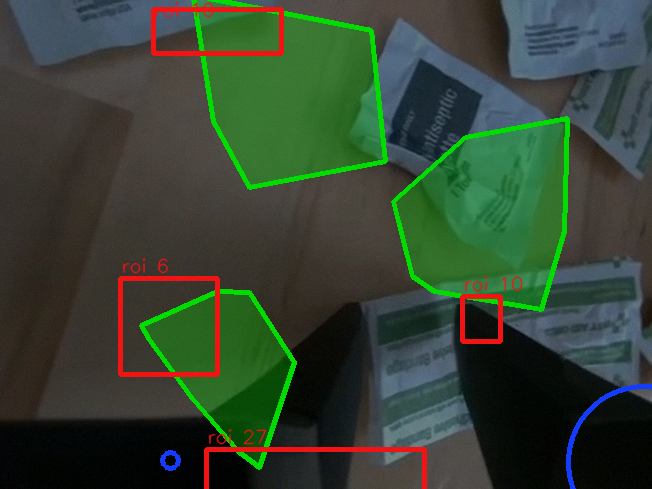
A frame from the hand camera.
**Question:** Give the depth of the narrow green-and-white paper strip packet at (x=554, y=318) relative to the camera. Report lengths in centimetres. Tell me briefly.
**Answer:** 10.5 cm, roughly.

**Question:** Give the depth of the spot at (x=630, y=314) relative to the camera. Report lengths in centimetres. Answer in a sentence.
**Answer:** It's roughly 10.8 cm from the lens.

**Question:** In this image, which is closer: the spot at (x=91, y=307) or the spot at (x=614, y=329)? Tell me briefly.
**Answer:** The spot at (x=91, y=307).

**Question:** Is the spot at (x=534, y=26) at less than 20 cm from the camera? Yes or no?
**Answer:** Yes.

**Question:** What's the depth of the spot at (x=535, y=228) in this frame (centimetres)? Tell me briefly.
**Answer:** 10.3 cm or so.

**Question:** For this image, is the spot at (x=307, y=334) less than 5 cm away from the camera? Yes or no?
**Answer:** No.

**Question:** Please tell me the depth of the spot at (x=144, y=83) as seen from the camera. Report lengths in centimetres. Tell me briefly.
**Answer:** Depth: 7.9 cm.

